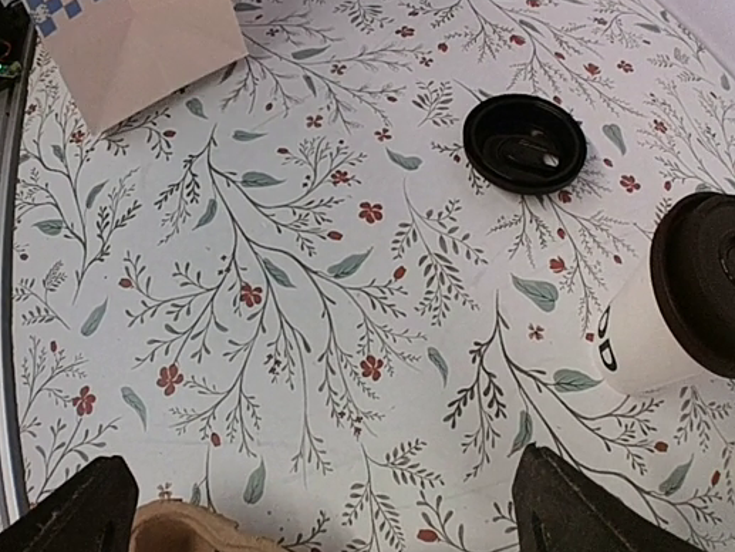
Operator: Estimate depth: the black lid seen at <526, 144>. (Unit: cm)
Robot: I'd say 32.7 cm.
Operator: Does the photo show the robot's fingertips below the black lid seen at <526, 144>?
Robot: Yes.
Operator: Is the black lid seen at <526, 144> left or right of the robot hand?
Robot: Right, that's it.
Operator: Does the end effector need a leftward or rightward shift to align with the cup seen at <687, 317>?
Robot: Right, no doubt.
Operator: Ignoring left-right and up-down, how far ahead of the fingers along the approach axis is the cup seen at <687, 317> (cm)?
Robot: 6.2 cm forward.
